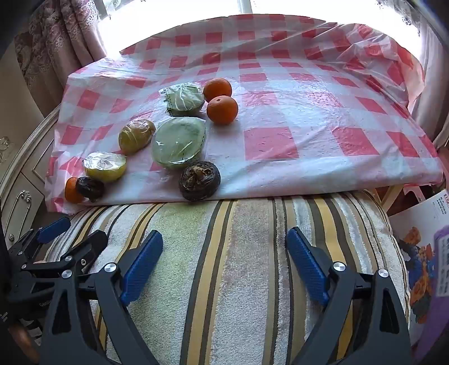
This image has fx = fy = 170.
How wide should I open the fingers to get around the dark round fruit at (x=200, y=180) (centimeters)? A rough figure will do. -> Close to 4 cm.
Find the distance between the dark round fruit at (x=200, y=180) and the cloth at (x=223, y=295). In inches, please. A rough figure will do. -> I get 4 in.
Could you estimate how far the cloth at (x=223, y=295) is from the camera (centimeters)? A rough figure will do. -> Approximately 8 cm.
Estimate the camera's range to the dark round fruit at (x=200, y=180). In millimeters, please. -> 144 mm.
